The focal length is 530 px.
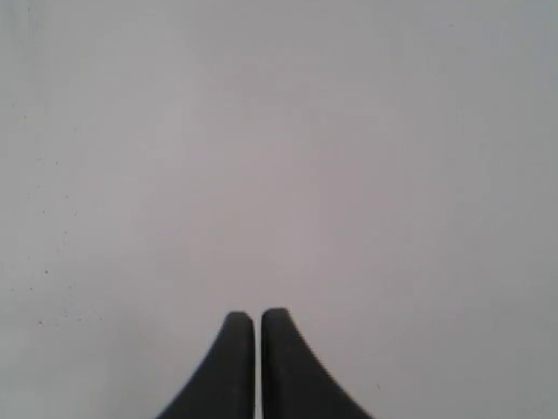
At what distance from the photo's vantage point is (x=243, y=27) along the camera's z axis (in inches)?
25.37

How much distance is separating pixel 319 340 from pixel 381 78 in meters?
0.325

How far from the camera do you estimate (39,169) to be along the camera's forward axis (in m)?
0.697

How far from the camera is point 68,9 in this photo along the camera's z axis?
672 mm

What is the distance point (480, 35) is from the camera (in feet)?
1.998

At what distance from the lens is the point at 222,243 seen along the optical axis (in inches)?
26.38

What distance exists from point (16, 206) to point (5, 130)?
103 mm

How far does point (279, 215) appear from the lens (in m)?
0.657

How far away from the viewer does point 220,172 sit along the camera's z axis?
66.3 cm

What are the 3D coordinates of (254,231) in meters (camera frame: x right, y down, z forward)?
(-0.030, 0.028, 0.663)

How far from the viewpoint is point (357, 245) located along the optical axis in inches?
25.50

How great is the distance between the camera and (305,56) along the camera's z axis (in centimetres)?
63.7

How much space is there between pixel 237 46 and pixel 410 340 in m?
0.413

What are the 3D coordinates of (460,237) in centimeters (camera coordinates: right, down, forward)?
(21.2, 3.3, 63.1)

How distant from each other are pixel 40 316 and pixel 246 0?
496 mm

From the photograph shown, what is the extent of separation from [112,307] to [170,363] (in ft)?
0.350

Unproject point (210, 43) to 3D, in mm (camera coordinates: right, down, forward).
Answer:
(-84, -205, 651)

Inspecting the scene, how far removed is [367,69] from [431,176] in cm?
14.7
